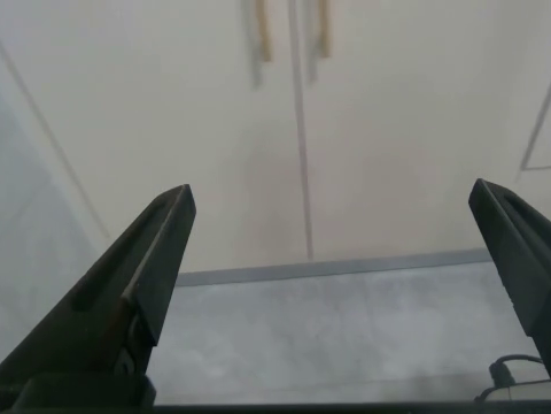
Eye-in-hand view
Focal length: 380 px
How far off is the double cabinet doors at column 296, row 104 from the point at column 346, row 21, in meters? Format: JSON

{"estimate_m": 0.133}

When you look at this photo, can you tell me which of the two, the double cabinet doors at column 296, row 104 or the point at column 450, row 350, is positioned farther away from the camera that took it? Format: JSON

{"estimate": "point at column 450, row 350"}

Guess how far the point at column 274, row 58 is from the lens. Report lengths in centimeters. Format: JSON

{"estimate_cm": 52.2}

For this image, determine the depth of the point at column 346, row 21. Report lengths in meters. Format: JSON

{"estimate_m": 0.491}

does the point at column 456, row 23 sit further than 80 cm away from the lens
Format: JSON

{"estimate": false}

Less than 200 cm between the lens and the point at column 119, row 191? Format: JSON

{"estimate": true}

